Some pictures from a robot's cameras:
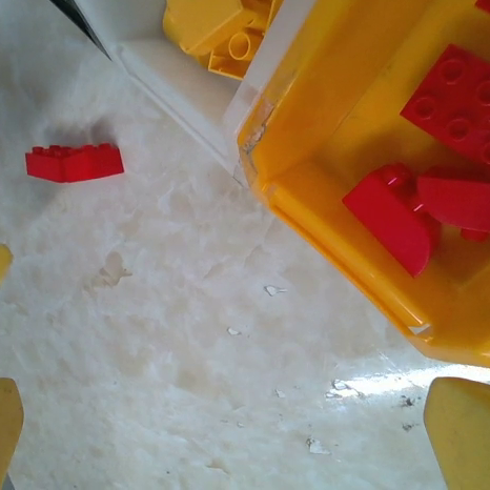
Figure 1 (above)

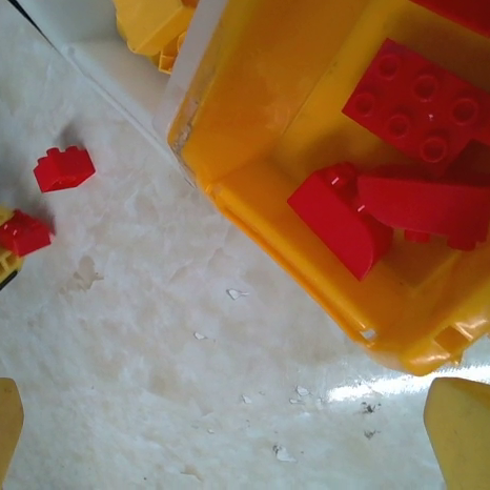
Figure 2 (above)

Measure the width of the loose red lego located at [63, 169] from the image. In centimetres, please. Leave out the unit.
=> 4.4
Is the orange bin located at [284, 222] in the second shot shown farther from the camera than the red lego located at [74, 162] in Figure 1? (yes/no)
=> No.
